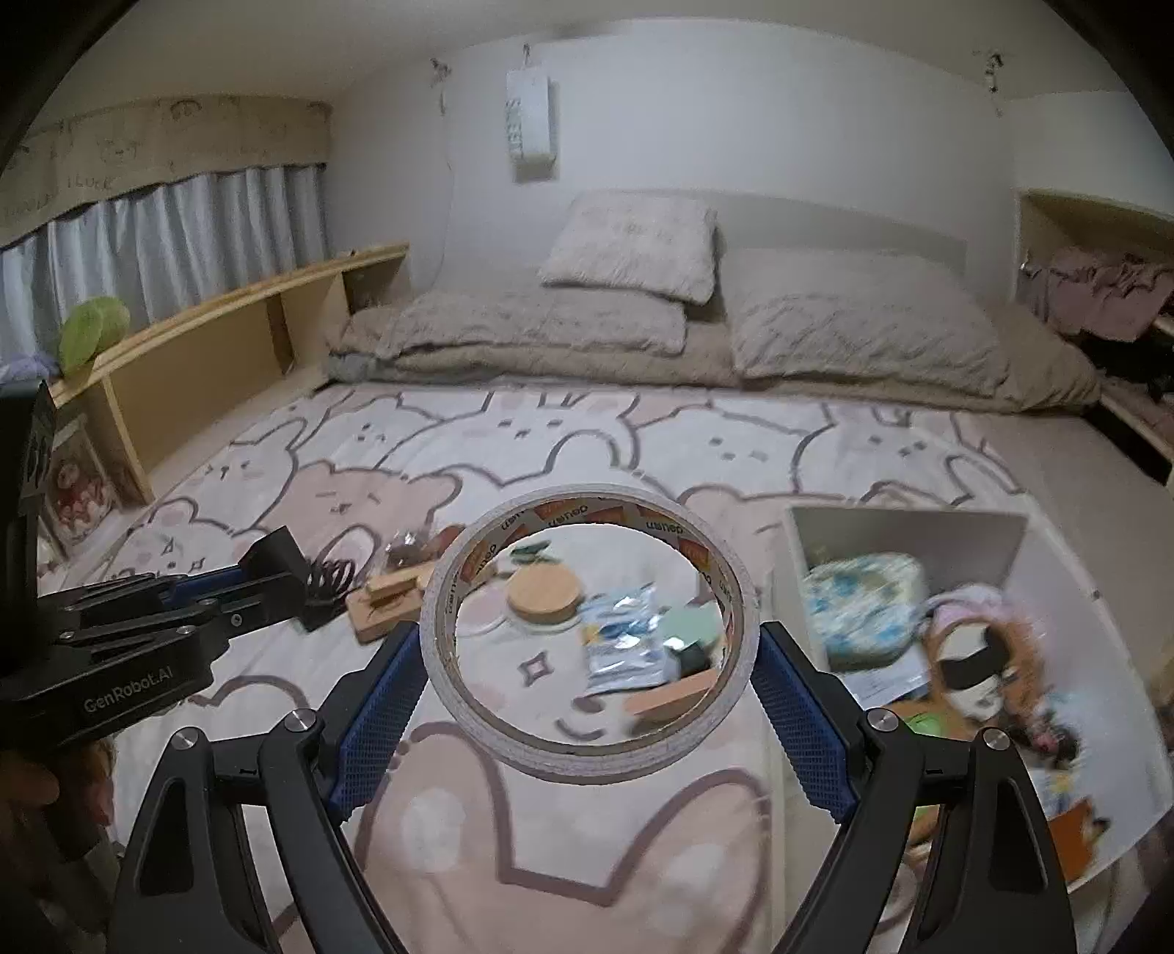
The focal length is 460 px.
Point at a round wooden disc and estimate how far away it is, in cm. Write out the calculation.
Location: (544, 591)
Edges: (507, 593), (582, 593)
Span in the image = 582 - 507 = 75 px
Real span ≈ 6.5 cm
Depth = focal length * real span / span in the image = 460 * 6.5 / 75 = 39.9 cm
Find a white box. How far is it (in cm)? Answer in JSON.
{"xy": [972, 548], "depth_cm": 29.2}
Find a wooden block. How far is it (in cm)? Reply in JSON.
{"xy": [662, 704], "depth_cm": 28.1}
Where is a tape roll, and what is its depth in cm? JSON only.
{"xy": [548, 759], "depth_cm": 8.4}
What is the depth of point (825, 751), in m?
0.066
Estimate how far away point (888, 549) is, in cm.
31.0
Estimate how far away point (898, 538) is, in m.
0.304
